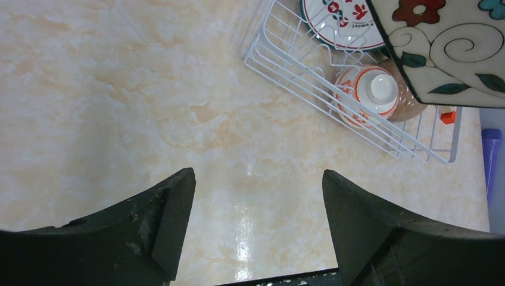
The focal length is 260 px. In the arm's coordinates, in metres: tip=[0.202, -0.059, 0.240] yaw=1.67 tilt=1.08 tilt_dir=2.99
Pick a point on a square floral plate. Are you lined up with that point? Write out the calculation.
Square floral plate: at (442, 34)
Going straight down, the gripper lands at: (185, 180)
Gap right in the picture ≈ 0.177 m
Gap up in the picture ≈ 0.130 m
Picture right, in the arm's axes = (cos(yaw), sin(yaw)) = (cos(1.67), sin(1.67)) = (-0.099, 0.995)
Picture up, in the arm's axes = (-sin(yaw), cos(yaw)) = (-0.995, -0.099)
Move = gap right · picture right + gap up · picture up = 0.177 · (-0.099, 0.995) + 0.130 · (-0.995, -0.099) = (-0.147, 0.163) m
New position = tip + move = (0.202, -0.059) + (-0.147, 0.163) = (0.055, 0.104) m
Distance to move = √((-0.147)² + 0.163²) = 0.219 m
Lined up (within 0.02 m)? 0.219 ≥ 0.02, so no
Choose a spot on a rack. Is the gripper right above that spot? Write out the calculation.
Rack: at (316, 59)
Going straight down, the gripper lands at: (185, 180)
Gap right in the picture ≈ 0.226 m
Gap up in the picture ≈ 0.225 m
Picture right, in the arm's axes = (cos(yaw), sin(yaw)) = (cos(1.67), sin(1.67)) = (-0.099, 0.995)
Picture up, in the arm's axes = (-sin(yaw), cos(yaw)) = (-0.995, -0.099)
Move = gap right · picture right + gap up · picture up = 0.226 · (-0.099, 0.995) + 0.225 · (-0.995, -0.099) = (-0.246, 0.203) m
New position = tip + move = (0.202, -0.059) + (-0.246, 0.203) = (-0.044, 0.144) m
Distance to move = √((-0.246)² + 0.203²) = 0.319 m
Lined up (within 0.02 m)? 0.319 ≥ 0.02, so no
